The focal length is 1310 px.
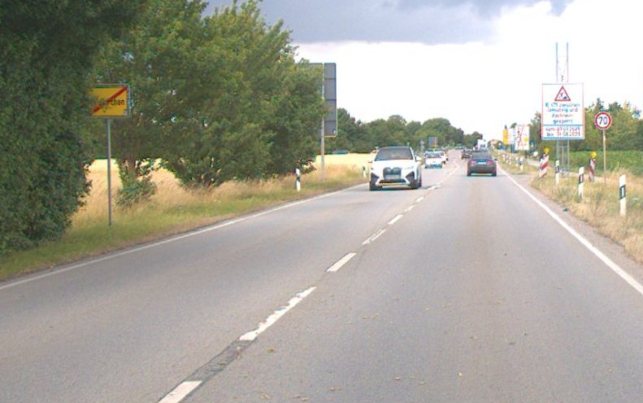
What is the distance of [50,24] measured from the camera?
21476 mm

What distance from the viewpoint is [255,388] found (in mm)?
8644

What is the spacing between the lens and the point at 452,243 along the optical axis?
897 inches

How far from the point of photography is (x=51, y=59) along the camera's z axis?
22.7 metres

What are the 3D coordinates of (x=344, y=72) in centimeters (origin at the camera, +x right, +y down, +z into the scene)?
(115, -607, 6534)

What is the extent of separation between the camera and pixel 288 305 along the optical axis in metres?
13.2

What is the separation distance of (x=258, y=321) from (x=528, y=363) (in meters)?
3.32

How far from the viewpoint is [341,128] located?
6591 centimetres

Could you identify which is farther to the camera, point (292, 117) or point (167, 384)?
point (292, 117)

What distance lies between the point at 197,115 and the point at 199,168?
6.39ft

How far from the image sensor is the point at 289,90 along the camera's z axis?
4570 centimetres

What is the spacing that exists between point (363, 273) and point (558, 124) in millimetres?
45122

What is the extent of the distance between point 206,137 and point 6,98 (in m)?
23.0

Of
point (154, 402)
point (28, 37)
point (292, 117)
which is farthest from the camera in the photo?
point (292, 117)

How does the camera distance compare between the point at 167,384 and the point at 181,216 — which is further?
the point at 181,216

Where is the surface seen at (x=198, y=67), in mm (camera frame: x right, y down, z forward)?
(-3139, -3318, 34564)

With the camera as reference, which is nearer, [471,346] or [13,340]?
[471,346]

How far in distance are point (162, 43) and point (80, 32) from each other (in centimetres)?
1263

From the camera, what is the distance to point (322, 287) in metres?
15.1

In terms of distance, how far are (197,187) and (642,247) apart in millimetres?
27213

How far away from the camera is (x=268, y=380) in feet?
29.3

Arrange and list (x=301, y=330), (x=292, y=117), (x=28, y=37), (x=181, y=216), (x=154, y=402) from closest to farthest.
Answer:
(x=154, y=402)
(x=301, y=330)
(x=28, y=37)
(x=181, y=216)
(x=292, y=117)

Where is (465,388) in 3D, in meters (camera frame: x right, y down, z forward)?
(0.94, 1.17, 8.63)
